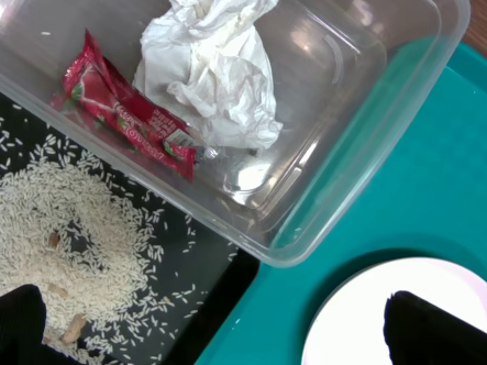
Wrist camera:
how far left right up down to get on the red sauce packet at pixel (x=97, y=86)
left by 84 mm, up by 20 mm

Do you need to move left to be aligned with the teal tray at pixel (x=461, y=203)?
no

